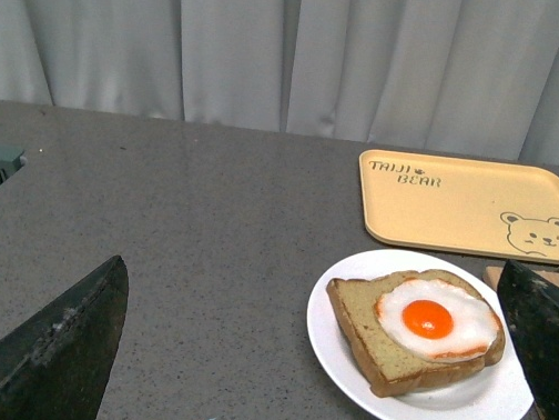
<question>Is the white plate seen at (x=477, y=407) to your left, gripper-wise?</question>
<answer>no</answer>
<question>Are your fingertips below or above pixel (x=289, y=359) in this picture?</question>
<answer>above</answer>
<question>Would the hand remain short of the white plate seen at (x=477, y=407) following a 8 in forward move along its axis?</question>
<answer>no</answer>
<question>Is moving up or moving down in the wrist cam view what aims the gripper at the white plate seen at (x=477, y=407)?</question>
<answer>down</answer>
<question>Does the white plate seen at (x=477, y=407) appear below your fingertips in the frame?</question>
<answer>yes</answer>
